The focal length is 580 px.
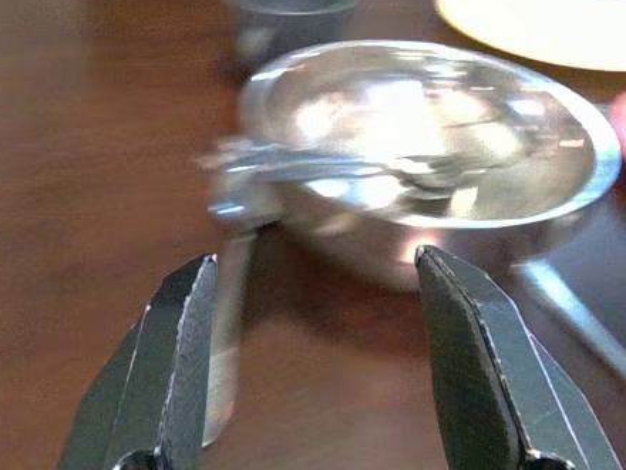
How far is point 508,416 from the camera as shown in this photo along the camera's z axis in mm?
73

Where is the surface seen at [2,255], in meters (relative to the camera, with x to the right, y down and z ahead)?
(-0.163, 0.011, 0.291)

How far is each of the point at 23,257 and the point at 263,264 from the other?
0.13 metres

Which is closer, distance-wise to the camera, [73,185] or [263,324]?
[263,324]

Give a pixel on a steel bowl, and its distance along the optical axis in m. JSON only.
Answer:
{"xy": [434, 147], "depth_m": 0.323}

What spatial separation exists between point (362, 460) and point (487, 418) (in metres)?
0.16

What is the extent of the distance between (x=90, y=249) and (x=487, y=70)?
241 mm

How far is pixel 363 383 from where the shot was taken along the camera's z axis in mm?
251

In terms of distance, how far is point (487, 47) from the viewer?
0.51m

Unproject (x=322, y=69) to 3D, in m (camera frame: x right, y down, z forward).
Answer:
(0.005, -0.094, 0.320)

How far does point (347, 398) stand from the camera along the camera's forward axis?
0.24 m

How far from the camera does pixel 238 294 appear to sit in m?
0.28

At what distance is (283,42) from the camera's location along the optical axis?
1.309 ft

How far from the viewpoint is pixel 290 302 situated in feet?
0.91

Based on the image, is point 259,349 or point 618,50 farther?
point 618,50

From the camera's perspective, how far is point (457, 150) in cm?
32.3

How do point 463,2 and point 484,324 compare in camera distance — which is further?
point 463,2
